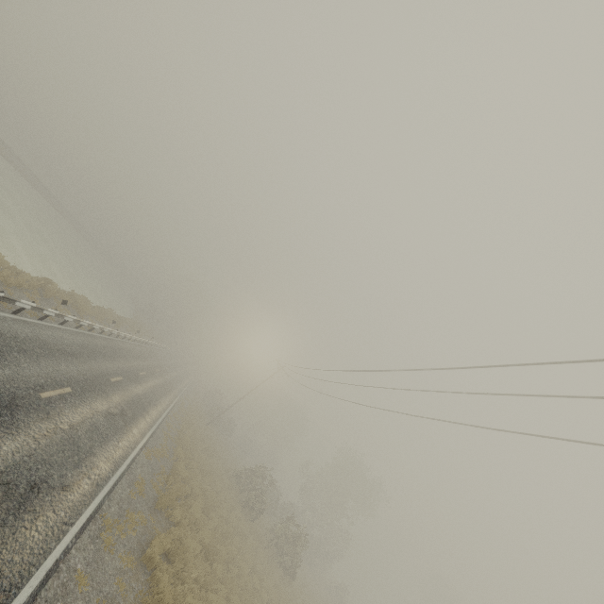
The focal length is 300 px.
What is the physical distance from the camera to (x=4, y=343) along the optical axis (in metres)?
9.80

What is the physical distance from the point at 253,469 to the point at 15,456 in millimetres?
24653

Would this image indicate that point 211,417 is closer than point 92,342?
No

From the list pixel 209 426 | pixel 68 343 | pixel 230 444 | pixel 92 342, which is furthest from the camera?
pixel 230 444

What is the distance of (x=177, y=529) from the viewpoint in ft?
39.0

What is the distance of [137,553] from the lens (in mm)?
9234

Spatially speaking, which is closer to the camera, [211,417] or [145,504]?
[145,504]

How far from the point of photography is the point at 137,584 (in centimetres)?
834

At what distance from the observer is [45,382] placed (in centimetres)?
1040

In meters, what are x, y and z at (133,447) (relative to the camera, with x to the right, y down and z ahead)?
(-7.60, 6.58, 13.63)

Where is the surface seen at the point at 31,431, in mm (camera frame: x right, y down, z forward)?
(-7281, 3495, 8133)

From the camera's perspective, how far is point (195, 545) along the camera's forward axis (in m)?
12.4

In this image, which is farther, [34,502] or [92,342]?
[92,342]

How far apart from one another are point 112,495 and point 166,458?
776 cm

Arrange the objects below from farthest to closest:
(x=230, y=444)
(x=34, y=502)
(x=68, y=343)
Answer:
(x=230, y=444)
(x=68, y=343)
(x=34, y=502)

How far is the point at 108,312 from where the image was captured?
2747 cm

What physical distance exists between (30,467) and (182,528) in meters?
7.91
